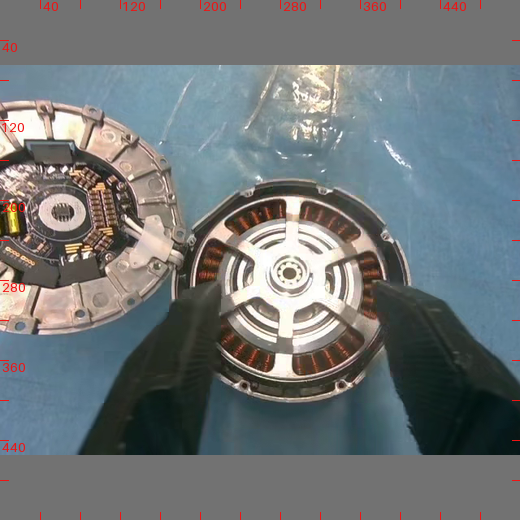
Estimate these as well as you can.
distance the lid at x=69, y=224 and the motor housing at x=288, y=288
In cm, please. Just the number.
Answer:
8.8
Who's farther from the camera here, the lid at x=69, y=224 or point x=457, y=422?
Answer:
lid at x=69, y=224
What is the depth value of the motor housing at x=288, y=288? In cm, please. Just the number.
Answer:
12.5
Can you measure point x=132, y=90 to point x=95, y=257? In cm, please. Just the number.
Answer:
18.2
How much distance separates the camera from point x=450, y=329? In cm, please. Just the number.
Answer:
7.1
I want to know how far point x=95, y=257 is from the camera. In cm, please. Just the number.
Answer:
12.1
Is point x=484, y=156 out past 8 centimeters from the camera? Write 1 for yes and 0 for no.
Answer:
1
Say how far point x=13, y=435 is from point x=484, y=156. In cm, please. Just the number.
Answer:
29.6
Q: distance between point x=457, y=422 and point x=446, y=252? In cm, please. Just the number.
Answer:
12.8
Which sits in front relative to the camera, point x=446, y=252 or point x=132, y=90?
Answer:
point x=446, y=252
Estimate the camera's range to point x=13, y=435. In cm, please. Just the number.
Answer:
14.5
